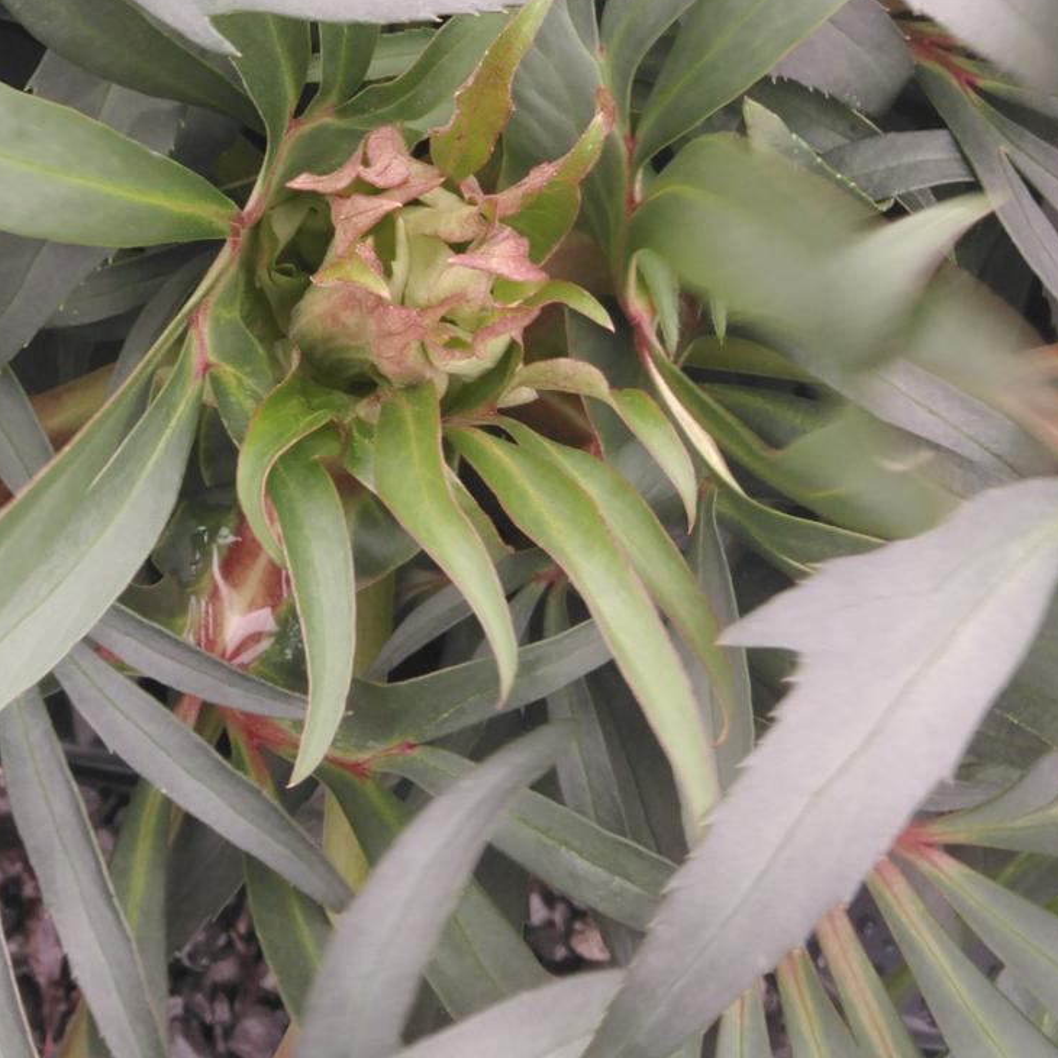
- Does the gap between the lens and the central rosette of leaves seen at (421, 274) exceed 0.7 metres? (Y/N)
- N
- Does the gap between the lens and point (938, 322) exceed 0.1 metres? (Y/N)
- Y
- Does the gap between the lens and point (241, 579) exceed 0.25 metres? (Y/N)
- Y
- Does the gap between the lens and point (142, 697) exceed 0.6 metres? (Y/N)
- N
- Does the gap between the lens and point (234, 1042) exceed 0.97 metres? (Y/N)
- N
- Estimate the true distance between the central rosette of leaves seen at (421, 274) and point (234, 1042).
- Approximately 28.8 centimetres.
